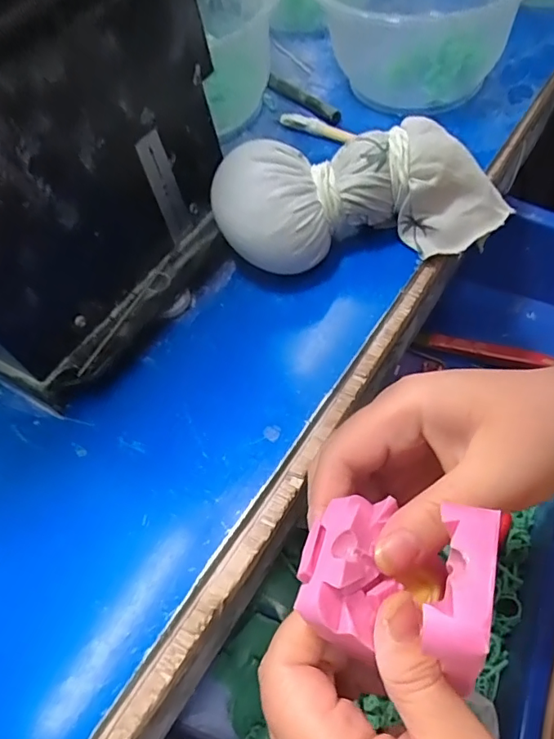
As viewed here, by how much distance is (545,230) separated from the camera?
0.38 m

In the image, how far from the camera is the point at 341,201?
26.7cm

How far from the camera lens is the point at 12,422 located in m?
0.26

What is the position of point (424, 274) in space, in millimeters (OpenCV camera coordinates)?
(80, -47, 276)

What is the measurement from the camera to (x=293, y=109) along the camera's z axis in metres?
0.38

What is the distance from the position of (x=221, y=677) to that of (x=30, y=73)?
29.8cm

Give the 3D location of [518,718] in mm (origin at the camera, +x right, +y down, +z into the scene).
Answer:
(134, 193, 235)

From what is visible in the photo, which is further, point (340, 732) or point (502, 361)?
point (502, 361)

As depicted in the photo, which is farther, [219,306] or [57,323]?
[219,306]

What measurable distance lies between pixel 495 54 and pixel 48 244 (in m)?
0.27

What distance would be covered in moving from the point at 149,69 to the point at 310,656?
23.5cm

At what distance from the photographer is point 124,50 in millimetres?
229

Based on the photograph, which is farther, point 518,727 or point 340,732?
point 518,727

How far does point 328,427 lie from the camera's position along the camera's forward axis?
0.763 ft

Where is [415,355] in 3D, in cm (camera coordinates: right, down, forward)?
(11.2, -0.8, 40.1)

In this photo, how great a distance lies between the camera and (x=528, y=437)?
15.8 cm

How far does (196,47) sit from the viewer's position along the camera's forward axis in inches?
10.10

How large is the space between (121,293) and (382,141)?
0.14m

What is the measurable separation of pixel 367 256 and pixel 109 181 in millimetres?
127

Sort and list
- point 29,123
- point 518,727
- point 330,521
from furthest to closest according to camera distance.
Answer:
point 518,727 → point 29,123 → point 330,521

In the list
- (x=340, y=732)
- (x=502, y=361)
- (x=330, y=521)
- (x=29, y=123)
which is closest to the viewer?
(x=340, y=732)

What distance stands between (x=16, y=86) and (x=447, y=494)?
0.20 metres

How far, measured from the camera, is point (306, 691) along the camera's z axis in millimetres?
137
